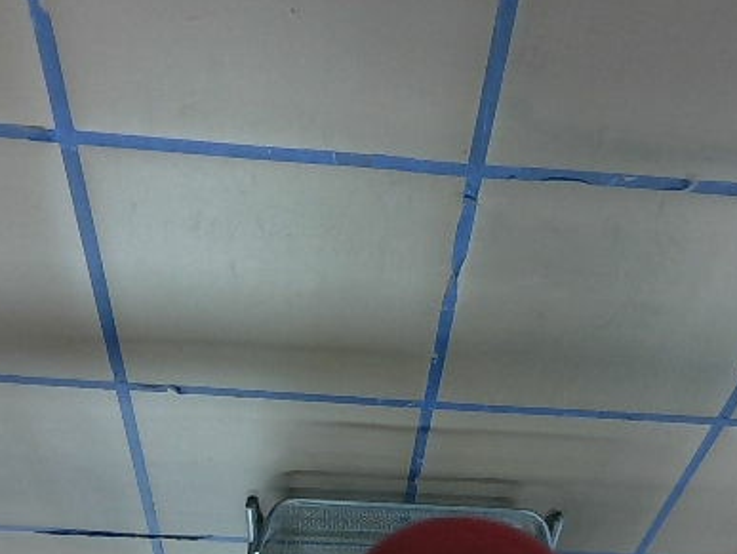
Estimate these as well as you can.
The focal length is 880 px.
depth of the surface at (x=134, y=467) - 30.3 in
depth of the surface at (x=456, y=14) - 17.8 in
depth of the surface at (x=248, y=455) - 29.6 in
depth of the surface at (x=364, y=444) - 28.9 in
depth of the surface at (x=84, y=221) - 22.2 in
depth of the surface at (x=635, y=364) - 25.6 in
